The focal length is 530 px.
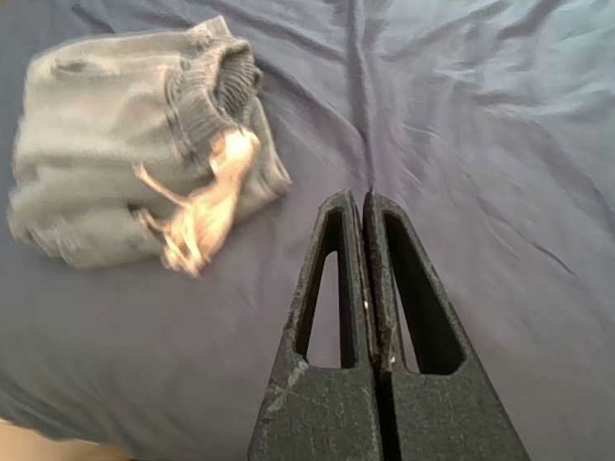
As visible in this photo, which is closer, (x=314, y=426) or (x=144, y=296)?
(x=314, y=426)

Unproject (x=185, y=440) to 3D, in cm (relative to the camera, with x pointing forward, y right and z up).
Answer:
(49.9, -11.5, -19.8)

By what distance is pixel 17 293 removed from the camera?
51.3 centimetres

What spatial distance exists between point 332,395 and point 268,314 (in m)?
0.388

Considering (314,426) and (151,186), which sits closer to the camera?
(314,426)

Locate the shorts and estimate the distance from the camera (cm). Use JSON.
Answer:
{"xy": [112, 152], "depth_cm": 48.0}

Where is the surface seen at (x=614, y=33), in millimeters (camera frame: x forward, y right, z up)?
(586, 347, 223)

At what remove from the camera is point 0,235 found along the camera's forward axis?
0.547 m

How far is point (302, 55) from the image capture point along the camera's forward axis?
636 mm

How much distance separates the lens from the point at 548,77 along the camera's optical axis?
561 mm

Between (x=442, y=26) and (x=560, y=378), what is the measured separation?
427mm

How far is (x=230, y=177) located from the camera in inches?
19.42

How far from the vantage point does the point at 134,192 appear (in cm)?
49.3

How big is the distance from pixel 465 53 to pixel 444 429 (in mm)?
598

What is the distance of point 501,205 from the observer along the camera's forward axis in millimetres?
481

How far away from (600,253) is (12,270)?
21.42 inches

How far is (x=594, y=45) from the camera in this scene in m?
0.579

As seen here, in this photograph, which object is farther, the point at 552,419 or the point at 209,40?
the point at 209,40
